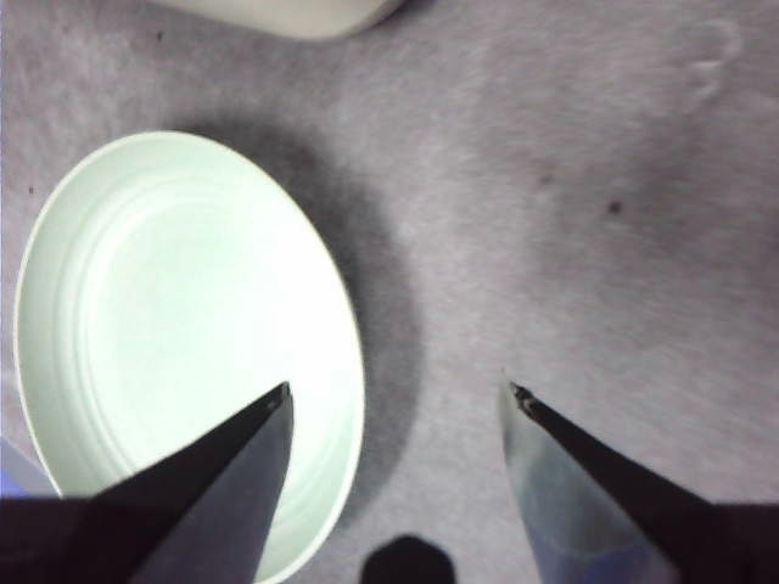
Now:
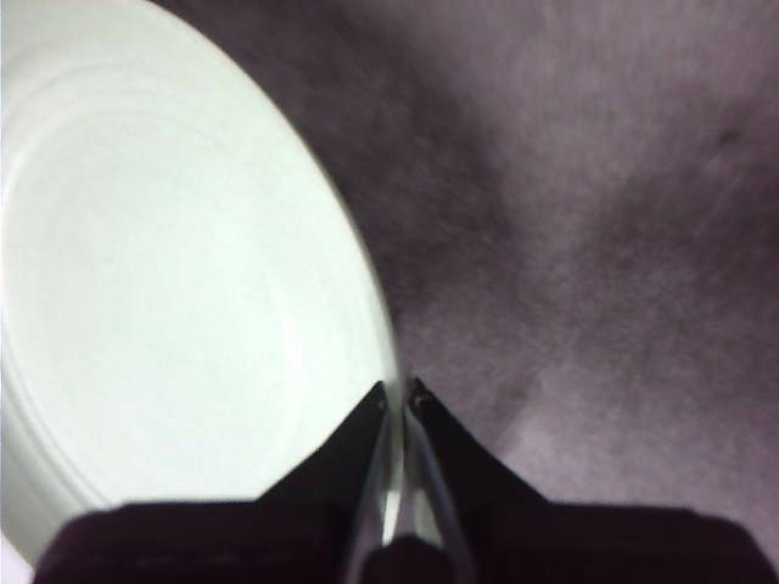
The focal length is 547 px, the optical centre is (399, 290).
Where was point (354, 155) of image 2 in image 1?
[322, 208]
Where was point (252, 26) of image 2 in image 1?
[249, 127]
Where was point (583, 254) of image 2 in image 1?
[476, 262]
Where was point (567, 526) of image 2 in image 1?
on the gripper
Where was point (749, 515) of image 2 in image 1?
[607, 436]
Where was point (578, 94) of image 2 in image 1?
[461, 157]
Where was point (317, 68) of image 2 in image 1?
[294, 152]
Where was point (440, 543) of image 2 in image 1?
on the gripper
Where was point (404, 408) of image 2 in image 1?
on the gripper
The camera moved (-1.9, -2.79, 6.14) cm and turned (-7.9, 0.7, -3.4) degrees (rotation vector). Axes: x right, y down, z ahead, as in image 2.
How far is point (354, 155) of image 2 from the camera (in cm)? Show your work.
Match in image 1: (322, 208)
Lens distortion: small
With the camera's turn undone = (322, 208) rotated by (7.9, -0.7, 3.4) degrees = (320, 124)
Shift in x = 320 - 354 = -34 px
Pixels from centre = 320 - 399 = -79 px
Depth = (focal length · move right - pixels from centre · move ahead) / shift = (547 · (-1.9) - (-79) · 6.14) / (-34) = (-1039.3 - (-485.06)) / (-34) = -554.24 / (-34) = 16.3 cm
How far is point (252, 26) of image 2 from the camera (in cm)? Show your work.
Match in image 1: (249, 127)
Lens distortion: small
With the camera's turn undone = (249, 127) rotated by (7.9, -0.7, 3.4) degrees = (246, 31)
Shift in x = 246 - 252 = -6 px, too small to triangulate
Estimated depth ≈ 16.5 cm
